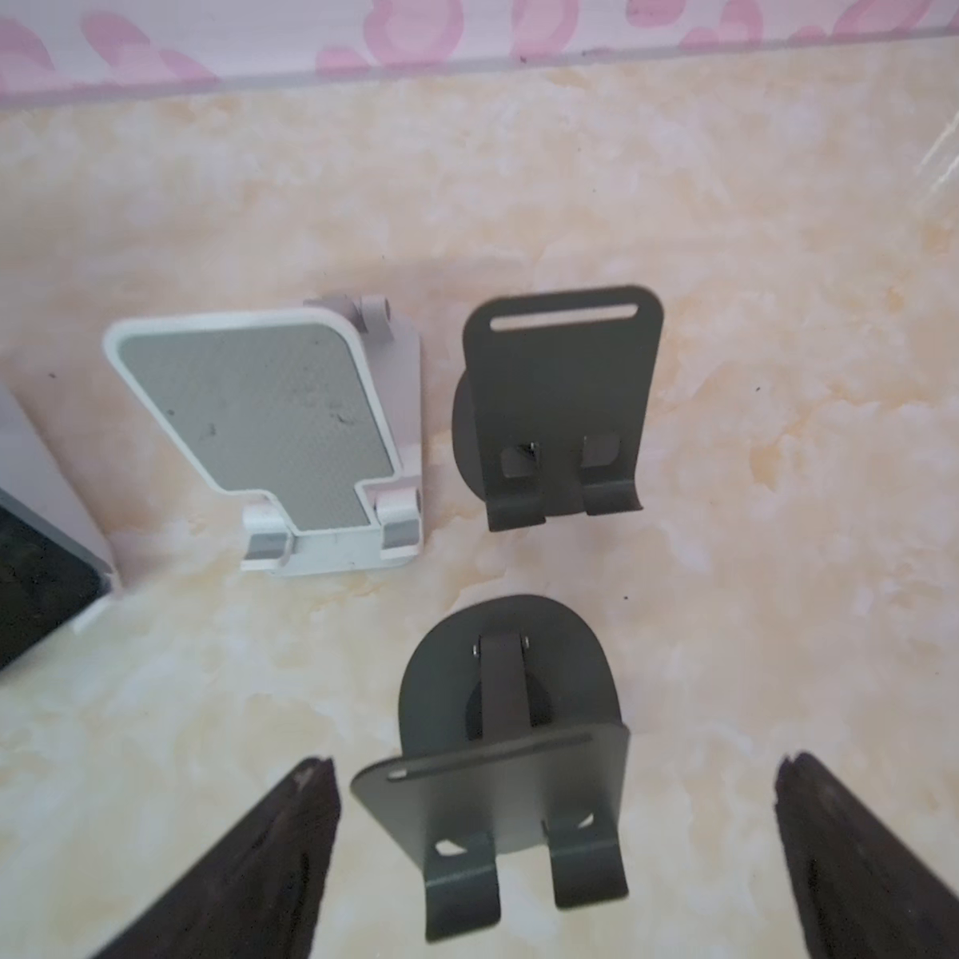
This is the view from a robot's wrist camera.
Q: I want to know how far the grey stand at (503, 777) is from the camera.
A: 0.115 m
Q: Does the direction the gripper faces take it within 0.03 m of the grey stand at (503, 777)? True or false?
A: true
